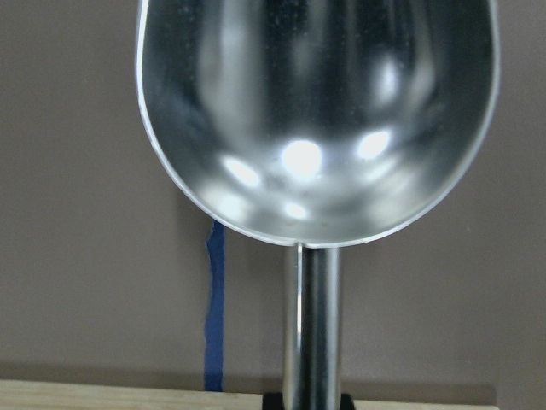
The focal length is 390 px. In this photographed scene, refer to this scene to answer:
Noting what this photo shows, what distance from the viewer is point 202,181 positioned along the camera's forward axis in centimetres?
12.9

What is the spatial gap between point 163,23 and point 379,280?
0.485 ft

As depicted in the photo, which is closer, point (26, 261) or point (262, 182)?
point (262, 182)

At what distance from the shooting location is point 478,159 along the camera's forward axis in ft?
0.603

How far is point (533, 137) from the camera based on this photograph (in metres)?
0.180

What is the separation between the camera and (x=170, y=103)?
0.129 m

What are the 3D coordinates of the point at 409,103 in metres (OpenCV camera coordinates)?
(0.048, -0.036, 0.141)

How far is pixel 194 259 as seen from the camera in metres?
0.199

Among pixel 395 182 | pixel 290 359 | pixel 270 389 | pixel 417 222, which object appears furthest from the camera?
pixel 270 389

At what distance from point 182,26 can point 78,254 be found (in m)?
0.130

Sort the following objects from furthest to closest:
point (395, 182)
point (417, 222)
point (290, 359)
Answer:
1. point (417, 222)
2. point (395, 182)
3. point (290, 359)

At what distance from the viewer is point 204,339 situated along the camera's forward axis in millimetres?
207

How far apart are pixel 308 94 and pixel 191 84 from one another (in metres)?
0.043

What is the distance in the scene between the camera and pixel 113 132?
0.189m

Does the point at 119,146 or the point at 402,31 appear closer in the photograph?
the point at 402,31

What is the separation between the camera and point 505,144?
0.182 metres

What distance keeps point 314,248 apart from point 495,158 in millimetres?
119

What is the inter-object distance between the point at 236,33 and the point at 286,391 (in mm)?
120

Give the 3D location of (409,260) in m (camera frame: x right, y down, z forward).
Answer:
(0.066, 0.028, 0.194)

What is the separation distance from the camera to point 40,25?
18.2 centimetres

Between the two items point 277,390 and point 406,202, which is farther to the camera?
point 277,390

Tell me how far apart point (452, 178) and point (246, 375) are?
0.485 feet

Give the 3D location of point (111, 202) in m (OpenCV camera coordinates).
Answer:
(-0.081, 0.000, 0.196)
